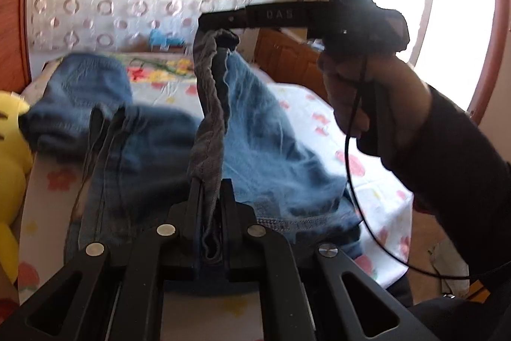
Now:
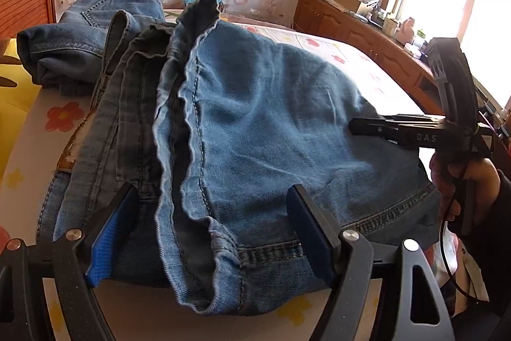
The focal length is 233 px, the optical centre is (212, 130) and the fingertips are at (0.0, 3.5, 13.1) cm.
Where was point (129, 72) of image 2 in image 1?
[110, 151]
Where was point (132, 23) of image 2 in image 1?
[107, 115]
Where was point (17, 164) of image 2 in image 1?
[31, 218]
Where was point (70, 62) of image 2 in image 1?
[63, 139]
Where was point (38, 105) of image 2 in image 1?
[38, 169]
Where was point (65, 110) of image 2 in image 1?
[61, 174]
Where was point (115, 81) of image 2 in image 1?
[101, 159]
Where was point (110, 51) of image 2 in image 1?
[94, 136]
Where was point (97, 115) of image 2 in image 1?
[91, 182]
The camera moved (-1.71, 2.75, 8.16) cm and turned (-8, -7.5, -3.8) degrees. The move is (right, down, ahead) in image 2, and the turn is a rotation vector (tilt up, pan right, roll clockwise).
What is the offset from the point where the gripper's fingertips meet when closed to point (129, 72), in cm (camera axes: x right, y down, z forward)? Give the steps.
Match in image 1: (110, 151)
Lens distortion: too large to triangulate
Depth by eye ≈ 14.7 cm
Right of the camera ≈ -5.6 cm
Down from the camera ≈ -3.9 cm
Offset = (right, down, depth) - fingertips = (-5.6, -3.9, 14.7) - (0.0, 3.5, 13.1) = (-5.6, -7.4, 1.6) cm
Between the fingers? no
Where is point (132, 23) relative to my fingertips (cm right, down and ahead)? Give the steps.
Match in image 1: (107, 115)
Lens distortion: too large to triangulate
Depth by eye ≈ 15.1 cm
Right of the camera ≈ -5.9 cm
Down from the camera ≈ -7.8 cm
Offset = (right, down, depth) - fingertips = (-5.9, -7.8, 15.1) - (0.0, 3.5, 13.1) = (-5.9, -11.3, 2.0) cm
Between the fingers? no
